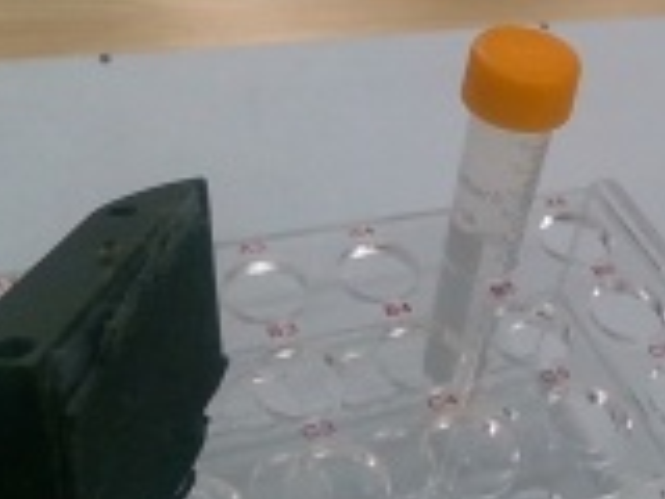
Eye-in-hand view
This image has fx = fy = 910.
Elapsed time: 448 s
Query: Which of point (x=309, y=376) and point (x=105, y=51) is at the front, depth-wise?
Result: point (x=309, y=376)
Query: Tell me the distance from the viewpoint to point (x=259, y=89). [centimetres]
Result: about 36.3 cm
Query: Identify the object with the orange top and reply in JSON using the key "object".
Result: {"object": "capped plastic tube"}
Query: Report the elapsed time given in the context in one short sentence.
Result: The elapsed time is 448 s.
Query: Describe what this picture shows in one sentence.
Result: A plastic tube with an orange screw cap stands in a clear rack with labelled round holes on a pale surface, with a dark gripper finger at the left.
Query: I'd like the distance from the camera to the tube @ (x=500, y=193). [centimetres]
Result: about 17.5 cm
Query: What's the camera depth reading for the rack @ (x=446, y=488) (centimetres)?
Result: about 15.6 cm
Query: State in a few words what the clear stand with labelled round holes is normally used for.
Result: Holding tubes upright
